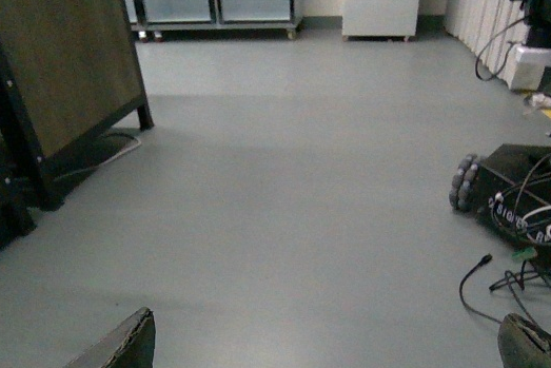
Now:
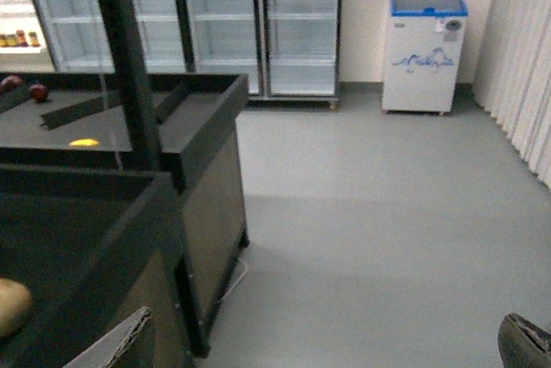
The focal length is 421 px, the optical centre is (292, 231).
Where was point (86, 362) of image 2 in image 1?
on the gripper
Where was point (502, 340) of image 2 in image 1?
on the gripper
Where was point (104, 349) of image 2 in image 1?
on the gripper
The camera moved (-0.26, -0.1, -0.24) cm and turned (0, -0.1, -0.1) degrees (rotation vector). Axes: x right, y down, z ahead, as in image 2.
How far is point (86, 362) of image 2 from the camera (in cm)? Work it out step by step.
In image 1: it moves with the camera, so can't triangulate
Depth: about 7.8 cm
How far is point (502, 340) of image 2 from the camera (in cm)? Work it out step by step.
In image 1: it moves with the camera, so can't triangulate
Depth: about 9.9 cm
